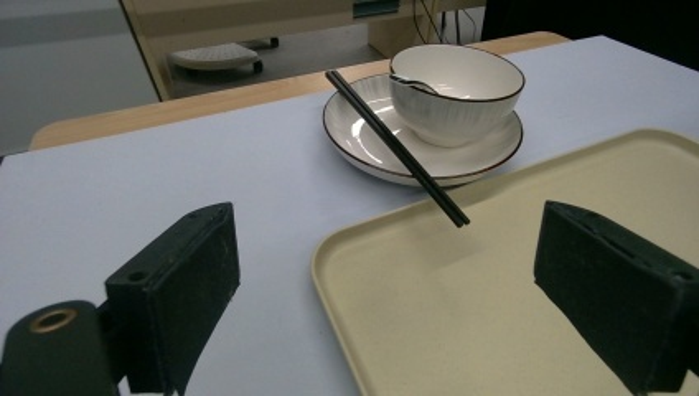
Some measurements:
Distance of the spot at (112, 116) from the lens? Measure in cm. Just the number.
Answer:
42.5
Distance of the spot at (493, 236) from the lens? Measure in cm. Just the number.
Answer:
26.0
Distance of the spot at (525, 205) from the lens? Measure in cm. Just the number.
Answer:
28.4
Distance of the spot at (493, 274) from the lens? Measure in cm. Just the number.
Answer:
23.7
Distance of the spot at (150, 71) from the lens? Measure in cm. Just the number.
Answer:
121.7
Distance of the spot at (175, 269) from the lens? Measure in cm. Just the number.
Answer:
6.6
